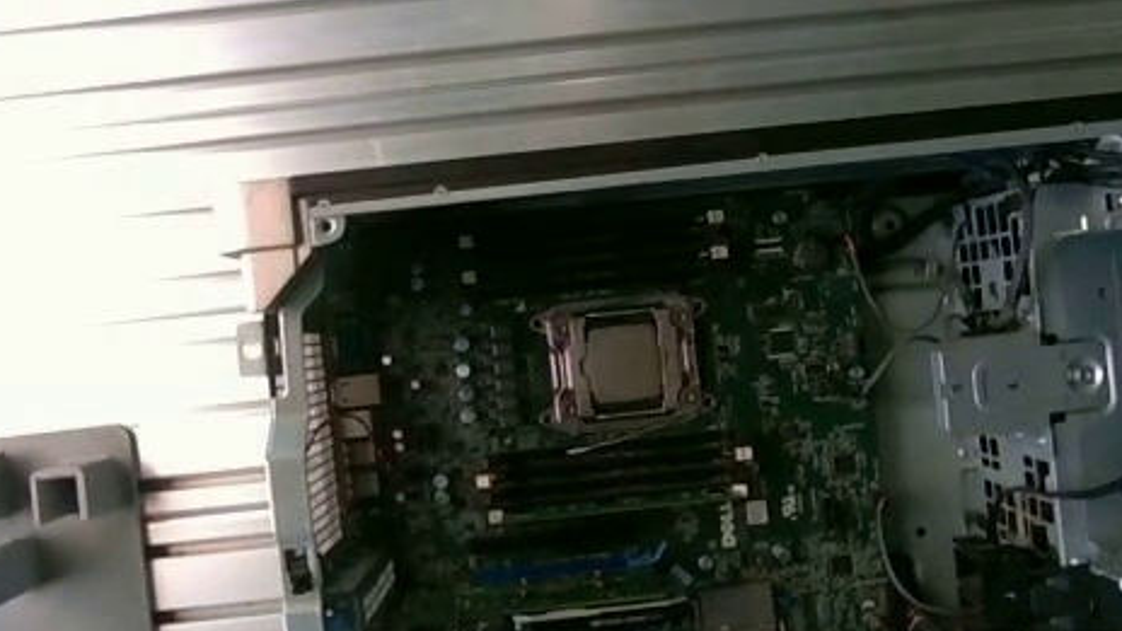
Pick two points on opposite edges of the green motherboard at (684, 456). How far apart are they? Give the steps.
True size ≈ 30.0 cm
Endpoints: (356, 493), (872, 435)
Size in the image = √((872 - 356)² + (493 - 435)²) = 519 px
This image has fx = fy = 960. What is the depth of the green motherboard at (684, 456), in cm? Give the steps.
Distance = focal length · true size / size in the image = 960 · 30.0 / 519 = 55.5 cm
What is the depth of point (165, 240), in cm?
56.9
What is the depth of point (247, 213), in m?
0.41
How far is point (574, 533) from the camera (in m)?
0.55
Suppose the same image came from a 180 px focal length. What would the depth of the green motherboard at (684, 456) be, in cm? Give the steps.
Distance = focal length · true size / size in the image = 180 · 30.0 / 519 = 10.4 cm
